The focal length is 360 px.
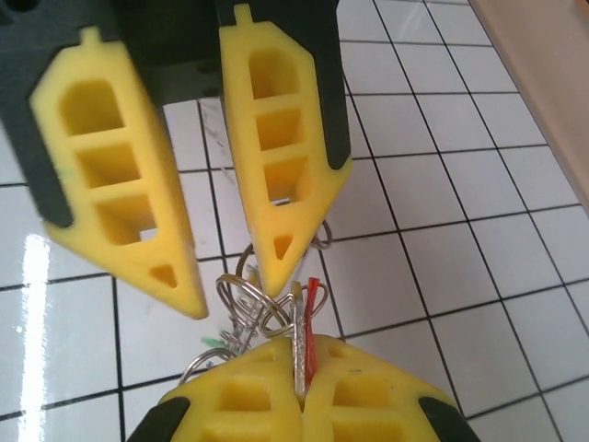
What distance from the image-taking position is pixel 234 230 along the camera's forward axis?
0.371m

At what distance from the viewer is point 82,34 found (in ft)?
0.239

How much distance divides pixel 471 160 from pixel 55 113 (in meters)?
0.511

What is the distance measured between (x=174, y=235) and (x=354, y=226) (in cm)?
33.8

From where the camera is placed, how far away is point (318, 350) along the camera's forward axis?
8.1cm

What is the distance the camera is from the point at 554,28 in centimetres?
55.7

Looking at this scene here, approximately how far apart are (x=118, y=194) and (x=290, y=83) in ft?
0.153

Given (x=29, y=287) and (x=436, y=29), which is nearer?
(x=29, y=287)

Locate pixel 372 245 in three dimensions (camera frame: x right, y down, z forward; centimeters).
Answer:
(8.6, 2.3, 40.2)

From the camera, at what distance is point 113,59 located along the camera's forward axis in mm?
74

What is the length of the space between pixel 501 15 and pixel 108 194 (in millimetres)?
786

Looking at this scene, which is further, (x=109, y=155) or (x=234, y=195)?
(x=234, y=195)

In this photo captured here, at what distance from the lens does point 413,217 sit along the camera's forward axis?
43.0 centimetres

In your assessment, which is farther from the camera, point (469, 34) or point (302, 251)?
point (469, 34)

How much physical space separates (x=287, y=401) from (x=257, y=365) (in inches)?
0.57

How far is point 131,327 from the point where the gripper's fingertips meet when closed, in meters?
0.269

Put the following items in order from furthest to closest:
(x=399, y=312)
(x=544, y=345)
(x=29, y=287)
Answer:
(x=544, y=345)
(x=399, y=312)
(x=29, y=287)

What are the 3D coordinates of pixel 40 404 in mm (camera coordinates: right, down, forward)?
(-196, 139, 278)

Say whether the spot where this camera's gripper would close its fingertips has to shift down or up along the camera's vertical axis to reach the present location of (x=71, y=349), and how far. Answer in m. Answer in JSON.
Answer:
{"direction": "down", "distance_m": 0.068}

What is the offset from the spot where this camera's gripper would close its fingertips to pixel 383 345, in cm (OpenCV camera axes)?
(8.6, 8.6, 26.7)

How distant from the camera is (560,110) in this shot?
1.842ft

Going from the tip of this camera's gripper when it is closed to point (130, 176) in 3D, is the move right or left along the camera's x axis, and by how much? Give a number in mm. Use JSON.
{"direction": "left", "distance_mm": 43}

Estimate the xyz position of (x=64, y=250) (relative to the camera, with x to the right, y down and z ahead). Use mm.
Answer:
(-207, 24, 326)

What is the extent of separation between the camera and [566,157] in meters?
0.547

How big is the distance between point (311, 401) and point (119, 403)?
293 millimetres

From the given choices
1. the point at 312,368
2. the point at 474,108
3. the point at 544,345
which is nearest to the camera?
the point at 312,368

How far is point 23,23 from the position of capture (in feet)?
0.231
